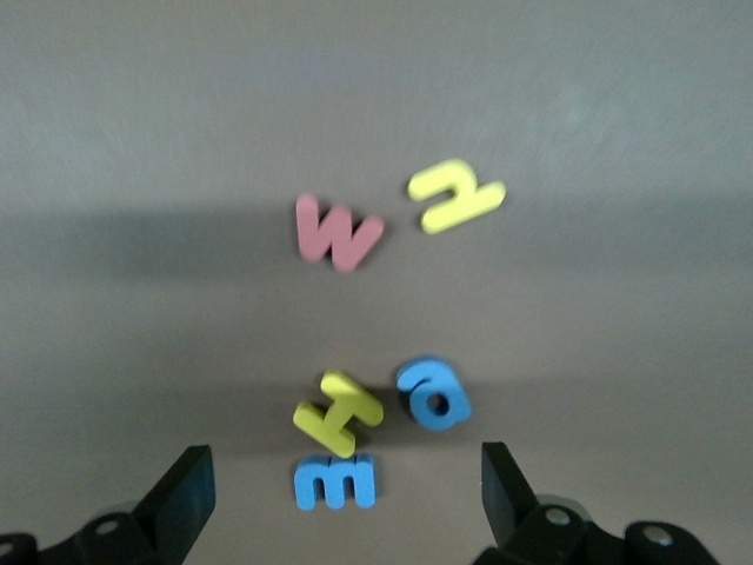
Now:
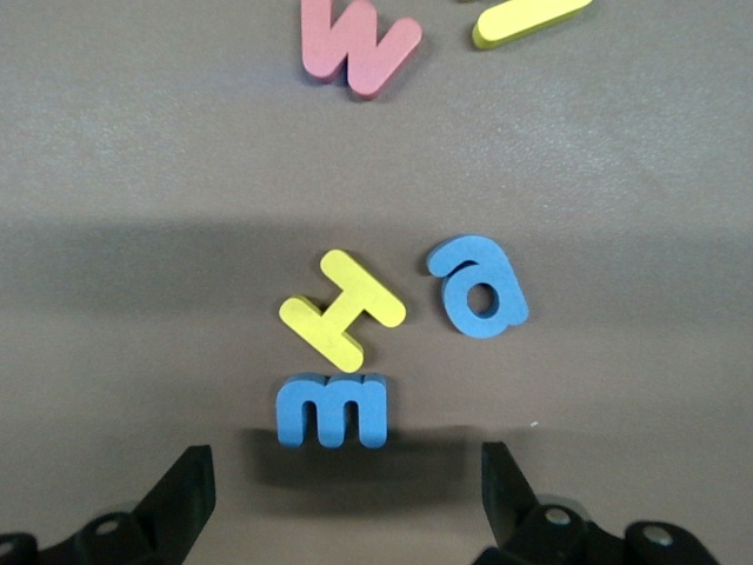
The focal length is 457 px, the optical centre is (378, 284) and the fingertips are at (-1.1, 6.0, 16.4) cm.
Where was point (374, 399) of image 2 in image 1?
[365, 474]
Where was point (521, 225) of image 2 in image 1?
[463, 351]
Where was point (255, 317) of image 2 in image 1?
[276, 421]
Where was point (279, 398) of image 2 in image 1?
[296, 477]
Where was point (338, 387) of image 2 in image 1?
[338, 466]
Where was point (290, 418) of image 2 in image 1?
[304, 490]
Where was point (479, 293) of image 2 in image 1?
[435, 400]
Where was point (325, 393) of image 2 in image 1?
[329, 472]
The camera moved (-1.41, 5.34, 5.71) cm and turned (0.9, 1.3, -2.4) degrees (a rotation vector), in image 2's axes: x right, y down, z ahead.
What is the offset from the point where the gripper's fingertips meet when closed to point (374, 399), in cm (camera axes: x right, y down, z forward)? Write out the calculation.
In image 1: (365, 474)
Lens distortion: small
Corrected for the turn = (365, 474) rotated by (-0.9, -1.3, 2.4) degrees = (346, 482)
Parallax in y = 482 - 399 = 83 px
Pixels from centre = 482 - 284 = 198 px
Depth = (focal length * move down - pixels from centre * move ahead) / parallax = (457 * 5.34 - 198 * 5.71) / 83 = (2440.38 - 1130.58) / 83 = 1309.8 / 83 = 15.8 cm
Right of the camera = (x - centre x) * depth / focal length = (374 - 378) * 15.8 / 457 = -0.1 cm
Down from the camera = (y - centre y) * depth / focal length = (399 - 284) * 15.8 / 457 = 4.0 cm
From the fingertips = (right, down, depth) - fingertips = (-0.1, 4.0, 15.8) - (-1.1, 6.0, 16.4) = (1.0, -2.0, -0.6) cm
Between the fingers? no
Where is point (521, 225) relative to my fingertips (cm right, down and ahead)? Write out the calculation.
In image 1: (463, 351)
Lens distortion: small
Corrected for the turn = (463, 351) rotated by (-0.9, -1.3, 2.4) degrees = (449, 361)
Parallax in y = 361 - 225 = 136 px
Pixels from centre = 361 - 284 = 77 px
Depth = (focal length * move down - pixels from centre * move ahead) / parallax = (457 * 5.34 - 77 * 5.71) / 136 = (2440.38 - 439.67) / 136 = 2000.71 / 136 = 14.7 cm
Right of the camera = (x - centre x) * depth / focal length = (521 - 378) * 14.7 / 457 = 4.6 cm
Down from the camera = (y - centre y) * depth / focal length = (225 - 284) * 14.7 / 457 = -1.9 cm
From the fingertips = (right, down, depth) - fingertips = (4.6, -1.9, 14.7) - (-1.1, 6.0, 16.4) = (5.7, -7.9, -1.7) cm
Between the fingers? no
